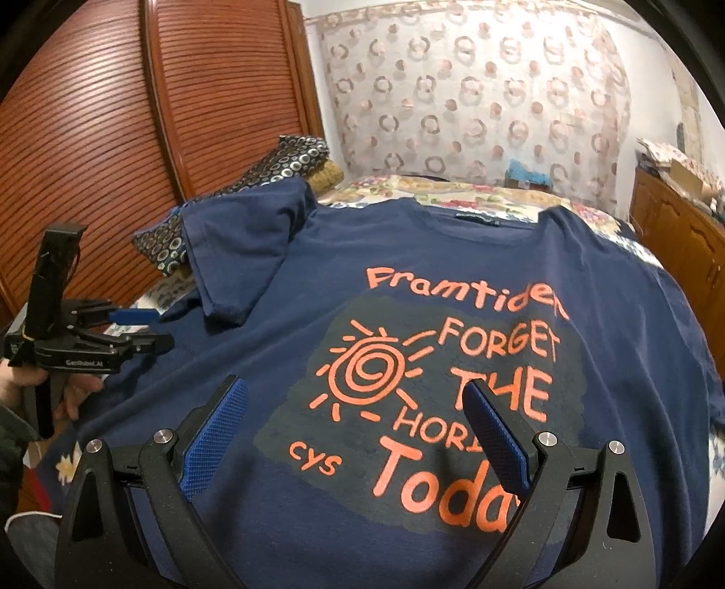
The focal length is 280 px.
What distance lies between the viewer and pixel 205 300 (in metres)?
0.245

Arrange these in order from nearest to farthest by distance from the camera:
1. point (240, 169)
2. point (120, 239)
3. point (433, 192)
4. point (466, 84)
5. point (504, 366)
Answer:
1. point (504, 366)
2. point (120, 239)
3. point (240, 169)
4. point (433, 192)
5. point (466, 84)

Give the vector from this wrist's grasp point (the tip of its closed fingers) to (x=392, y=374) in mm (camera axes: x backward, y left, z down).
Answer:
(-41, -23, 10)

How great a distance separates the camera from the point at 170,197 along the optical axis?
73.5 centimetres

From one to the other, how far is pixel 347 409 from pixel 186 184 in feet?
3.004

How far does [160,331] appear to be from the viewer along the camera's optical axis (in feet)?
0.781

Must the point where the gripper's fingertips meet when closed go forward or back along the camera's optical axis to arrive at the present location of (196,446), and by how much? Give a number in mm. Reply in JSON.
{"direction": "back", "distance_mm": 63}

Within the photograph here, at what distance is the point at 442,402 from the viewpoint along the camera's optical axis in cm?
14.8

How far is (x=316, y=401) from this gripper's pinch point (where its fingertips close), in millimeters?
48

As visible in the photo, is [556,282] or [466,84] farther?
[466,84]

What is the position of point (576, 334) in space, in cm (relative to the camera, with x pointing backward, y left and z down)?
(-15.5, -16.1, 2.5)

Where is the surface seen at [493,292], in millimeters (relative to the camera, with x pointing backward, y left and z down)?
(-212, -115, -7)

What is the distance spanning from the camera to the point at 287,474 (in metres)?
0.124

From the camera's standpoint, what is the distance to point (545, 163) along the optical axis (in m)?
1.445

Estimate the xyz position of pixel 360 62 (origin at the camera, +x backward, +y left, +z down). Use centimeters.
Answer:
(-155.6, -4.4, -181.7)

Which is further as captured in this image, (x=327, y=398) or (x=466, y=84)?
(x=466, y=84)

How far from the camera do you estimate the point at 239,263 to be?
281mm

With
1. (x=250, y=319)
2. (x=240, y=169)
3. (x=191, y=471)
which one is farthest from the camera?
(x=240, y=169)

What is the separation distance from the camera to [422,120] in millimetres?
1704

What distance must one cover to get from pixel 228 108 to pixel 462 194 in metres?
1.073

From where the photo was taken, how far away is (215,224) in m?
0.283

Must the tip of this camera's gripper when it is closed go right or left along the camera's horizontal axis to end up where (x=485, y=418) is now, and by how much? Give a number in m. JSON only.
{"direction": "right", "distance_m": 0.046}

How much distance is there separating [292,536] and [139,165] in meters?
0.969

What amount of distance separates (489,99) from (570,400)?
2.070 metres

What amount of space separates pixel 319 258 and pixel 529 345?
21.8 cm

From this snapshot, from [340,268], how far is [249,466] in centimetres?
19.5

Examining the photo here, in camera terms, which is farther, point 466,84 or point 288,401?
point 466,84
